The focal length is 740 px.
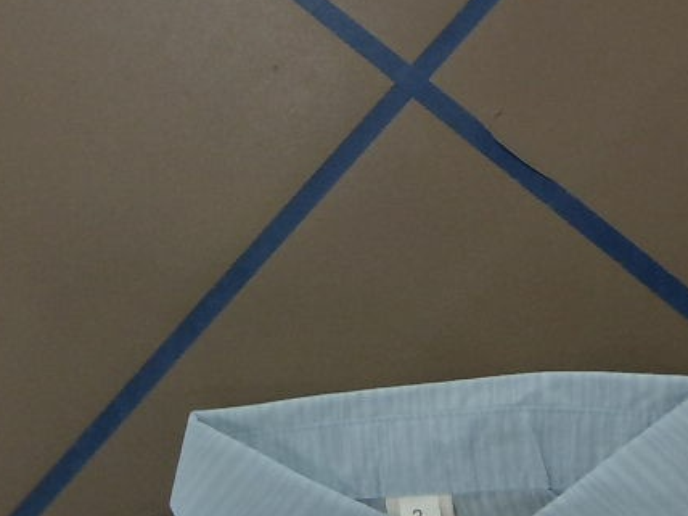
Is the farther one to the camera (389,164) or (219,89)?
(219,89)

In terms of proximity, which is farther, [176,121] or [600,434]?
[176,121]

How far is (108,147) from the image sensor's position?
33.7 cm

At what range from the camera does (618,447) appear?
0.267 meters

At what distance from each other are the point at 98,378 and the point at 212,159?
0.104m

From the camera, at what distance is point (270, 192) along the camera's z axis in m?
0.318

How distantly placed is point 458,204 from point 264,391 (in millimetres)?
109

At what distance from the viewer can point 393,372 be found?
11.63 inches

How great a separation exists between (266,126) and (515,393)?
0.153 metres

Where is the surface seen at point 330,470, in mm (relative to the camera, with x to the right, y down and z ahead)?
(-5, 81, 289)

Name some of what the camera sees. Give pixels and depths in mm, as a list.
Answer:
- collar (463, 468): 279 mm

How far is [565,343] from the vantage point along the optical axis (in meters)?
0.284

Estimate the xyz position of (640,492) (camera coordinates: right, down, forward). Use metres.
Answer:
(0.103, 0.082, 0.258)

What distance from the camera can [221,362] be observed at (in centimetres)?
30.9

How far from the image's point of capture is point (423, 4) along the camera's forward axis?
318mm

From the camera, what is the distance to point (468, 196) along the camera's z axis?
0.301 m

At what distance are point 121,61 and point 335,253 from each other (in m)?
0.137

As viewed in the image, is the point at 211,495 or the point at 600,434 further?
the point at 211,495
